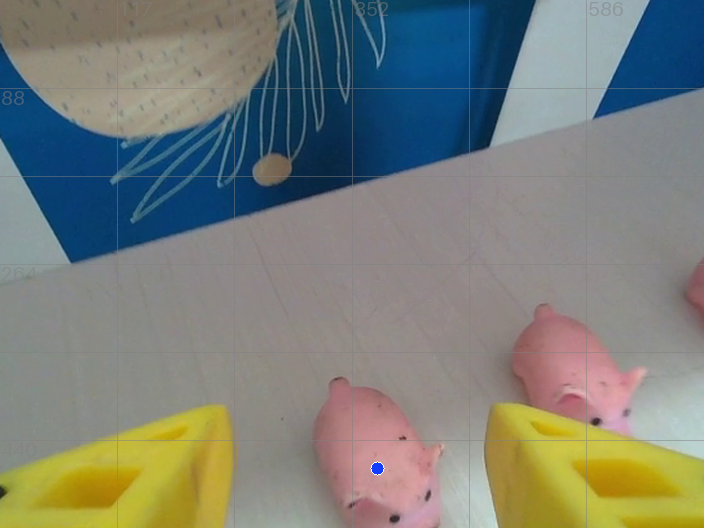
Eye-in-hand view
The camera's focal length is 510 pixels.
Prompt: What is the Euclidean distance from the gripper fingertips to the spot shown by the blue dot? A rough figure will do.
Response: 5cm from the fingertips.

